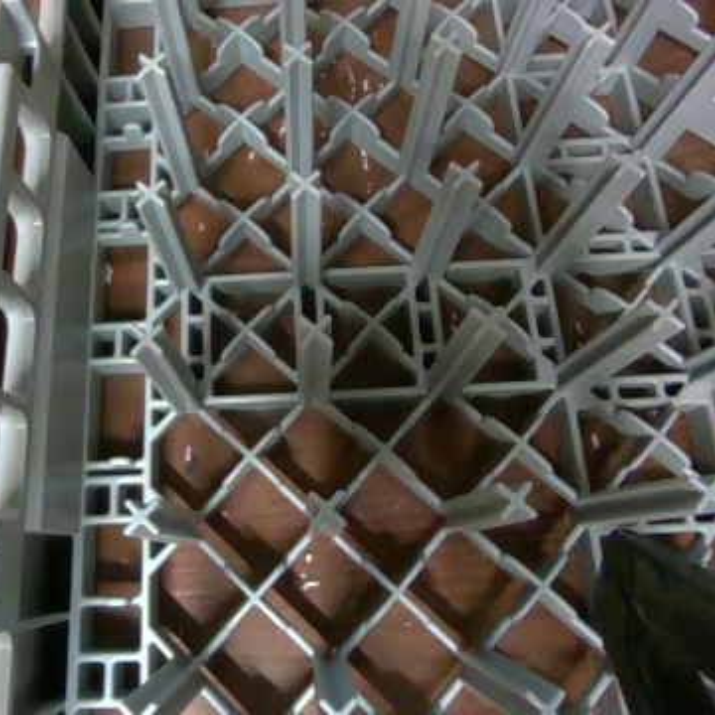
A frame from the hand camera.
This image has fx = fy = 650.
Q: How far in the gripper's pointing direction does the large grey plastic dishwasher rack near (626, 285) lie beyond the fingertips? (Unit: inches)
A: 7.9 inches more.
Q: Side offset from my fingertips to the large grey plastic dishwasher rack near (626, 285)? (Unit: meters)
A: It's 0.159 meters right.
